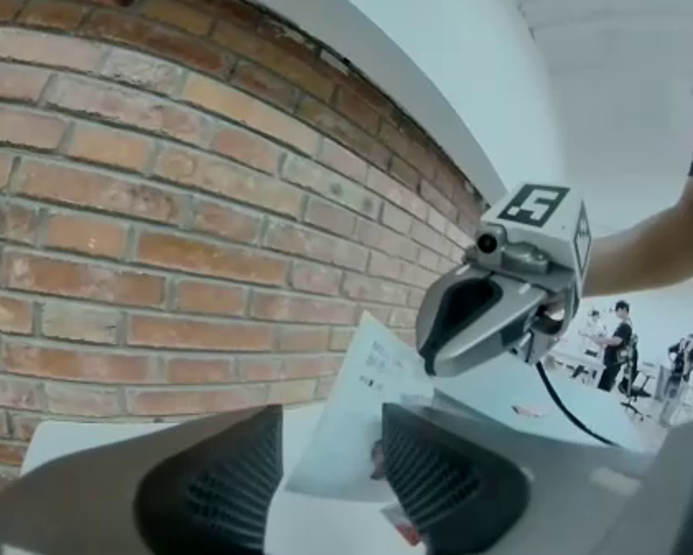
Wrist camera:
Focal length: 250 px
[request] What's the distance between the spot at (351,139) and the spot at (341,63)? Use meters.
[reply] About 0.160 m, straight-line.
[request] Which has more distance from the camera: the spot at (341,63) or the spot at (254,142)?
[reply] Looks like the spot at (341,63).
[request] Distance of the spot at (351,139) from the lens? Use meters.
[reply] Close to 0.456 m.
